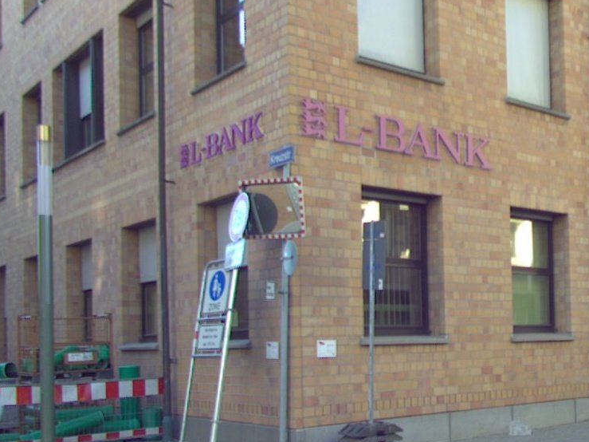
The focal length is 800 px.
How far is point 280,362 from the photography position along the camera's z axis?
1023cm

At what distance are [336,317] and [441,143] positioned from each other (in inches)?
125

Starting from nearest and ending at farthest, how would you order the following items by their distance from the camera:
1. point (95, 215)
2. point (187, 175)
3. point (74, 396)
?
1. point (74, 396)
2. point (187, 175)
3. point (95, 215)

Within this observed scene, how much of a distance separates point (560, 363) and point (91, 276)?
9.49 metres

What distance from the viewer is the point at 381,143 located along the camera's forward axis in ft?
36.4

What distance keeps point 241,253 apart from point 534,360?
5503 mm

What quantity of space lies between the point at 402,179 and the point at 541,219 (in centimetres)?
343

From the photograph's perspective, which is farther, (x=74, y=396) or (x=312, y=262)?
(x=312, y=262)

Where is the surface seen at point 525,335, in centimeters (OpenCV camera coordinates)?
(384, 183, 1277)

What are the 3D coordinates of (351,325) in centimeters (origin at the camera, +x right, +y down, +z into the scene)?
(75, 134, 1045)

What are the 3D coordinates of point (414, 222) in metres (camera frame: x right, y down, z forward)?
(1.84, 0.00, 12.13)

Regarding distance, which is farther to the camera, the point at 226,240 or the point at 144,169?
the point at 144,169

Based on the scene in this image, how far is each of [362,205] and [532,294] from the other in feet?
14.1

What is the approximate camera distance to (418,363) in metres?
11.0

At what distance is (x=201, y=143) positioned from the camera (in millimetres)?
12345

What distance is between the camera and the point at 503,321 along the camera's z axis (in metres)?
12.0

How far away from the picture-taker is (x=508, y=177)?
12.5 metres

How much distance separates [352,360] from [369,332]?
691mm

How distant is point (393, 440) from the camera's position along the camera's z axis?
9.85m

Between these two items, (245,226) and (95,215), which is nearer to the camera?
(245,226)

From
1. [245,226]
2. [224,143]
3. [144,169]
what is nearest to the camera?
[245,226]

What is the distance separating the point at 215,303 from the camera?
10194mm

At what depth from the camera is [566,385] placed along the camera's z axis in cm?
1270
